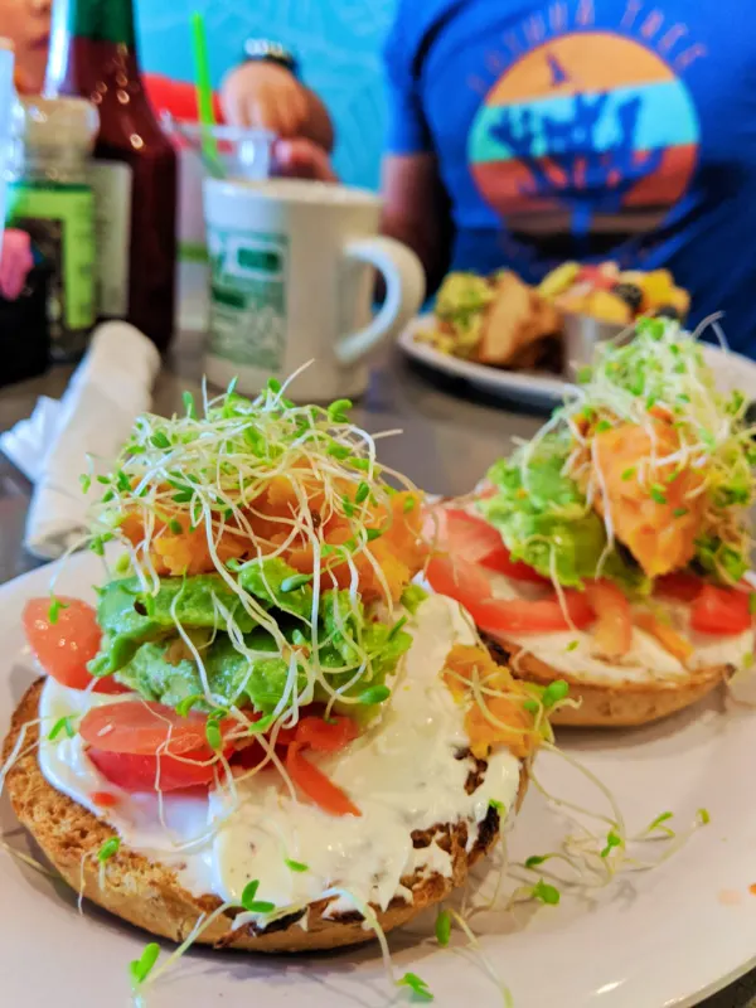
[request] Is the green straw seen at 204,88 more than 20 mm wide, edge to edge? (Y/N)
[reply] N
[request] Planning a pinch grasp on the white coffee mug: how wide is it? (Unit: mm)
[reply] 93 mm or so.
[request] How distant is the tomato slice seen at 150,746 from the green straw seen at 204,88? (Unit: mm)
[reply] ~498 mm
